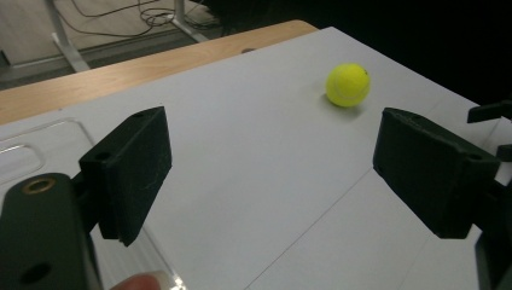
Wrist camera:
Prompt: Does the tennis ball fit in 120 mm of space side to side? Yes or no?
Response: Yes.

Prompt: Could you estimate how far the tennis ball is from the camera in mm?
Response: 378 mm.

